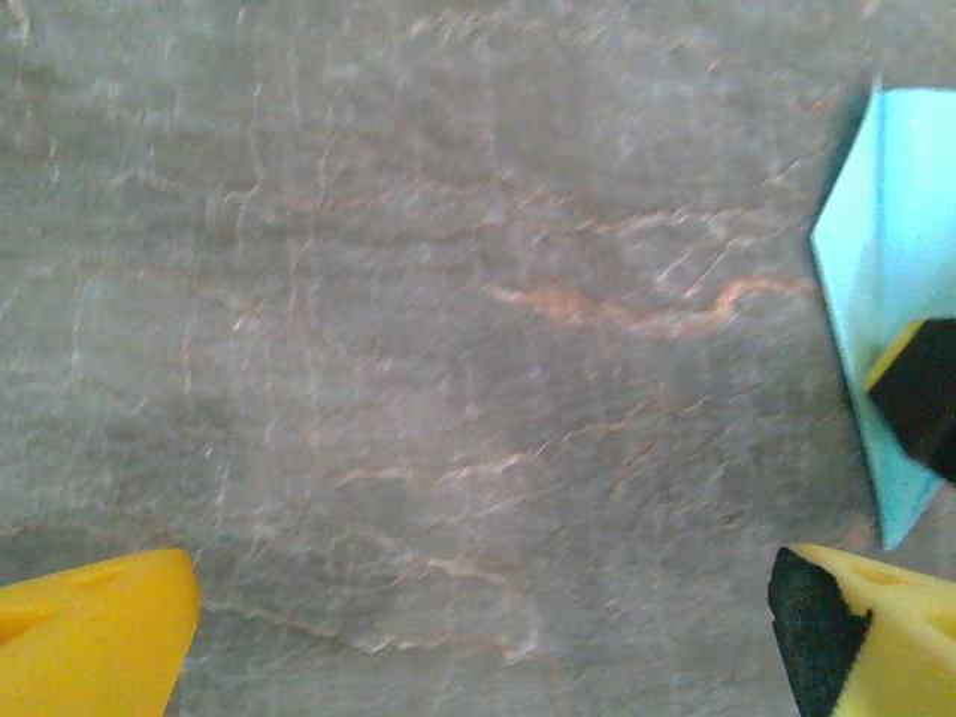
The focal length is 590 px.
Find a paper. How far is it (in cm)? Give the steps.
Position in the image: (885, 232)
Edges: (883, 91), (883, 545)
Span in pixels = 545 - 91 = 454 px
Real span ≈ 21.4 cm
Depth = focal length * real span / span in pixels = 590 * 21.4 / 454 = 27.8 cm
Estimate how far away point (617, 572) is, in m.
0.183
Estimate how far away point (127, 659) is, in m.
0.078
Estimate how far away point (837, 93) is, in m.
0.270
